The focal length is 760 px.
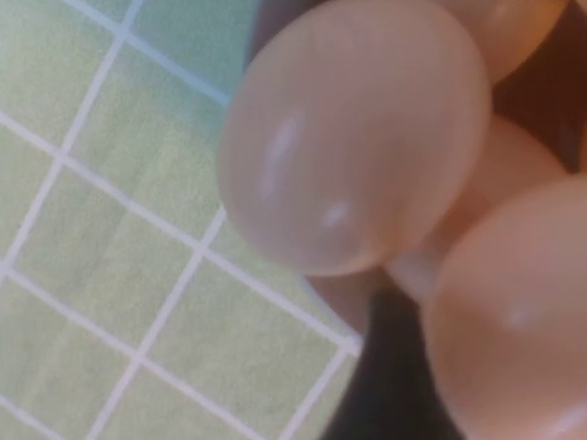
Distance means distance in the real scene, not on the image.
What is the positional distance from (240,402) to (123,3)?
0.115 metres

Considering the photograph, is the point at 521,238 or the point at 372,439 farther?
the point at 521,238

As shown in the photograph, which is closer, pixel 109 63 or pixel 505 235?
pixel 505 235

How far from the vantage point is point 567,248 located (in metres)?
0.110

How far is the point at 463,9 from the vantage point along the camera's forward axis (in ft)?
0.453

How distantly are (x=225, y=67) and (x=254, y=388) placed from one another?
90 millimetres

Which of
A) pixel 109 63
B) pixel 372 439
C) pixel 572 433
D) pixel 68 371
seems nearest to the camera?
pixel 372 439

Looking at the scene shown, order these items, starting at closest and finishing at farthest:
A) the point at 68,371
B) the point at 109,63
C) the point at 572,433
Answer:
the point at 572,433 < the point at 109,63 < the point at 68,371

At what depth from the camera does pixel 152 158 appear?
0.208 meters

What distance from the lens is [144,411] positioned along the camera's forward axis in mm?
228

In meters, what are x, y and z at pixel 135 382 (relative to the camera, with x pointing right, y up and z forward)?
(-0.046, -0.048, 0.226)

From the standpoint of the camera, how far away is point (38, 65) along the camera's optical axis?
0.210 metres

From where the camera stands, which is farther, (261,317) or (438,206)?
(261,317)

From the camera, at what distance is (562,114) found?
0.168 m

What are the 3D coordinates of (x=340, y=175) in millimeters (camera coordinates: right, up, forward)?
(7, 7, 119)

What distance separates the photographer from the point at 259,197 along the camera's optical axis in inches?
4.93

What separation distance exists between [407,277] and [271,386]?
7.3 centimetres

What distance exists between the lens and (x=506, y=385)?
11.1cm

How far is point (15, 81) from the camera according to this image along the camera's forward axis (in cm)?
21.2

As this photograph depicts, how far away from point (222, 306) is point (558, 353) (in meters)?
0.120

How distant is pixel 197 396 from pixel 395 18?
0.451 feet

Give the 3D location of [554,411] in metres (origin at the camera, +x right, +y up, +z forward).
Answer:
(0.036, -0.027, 0.109)
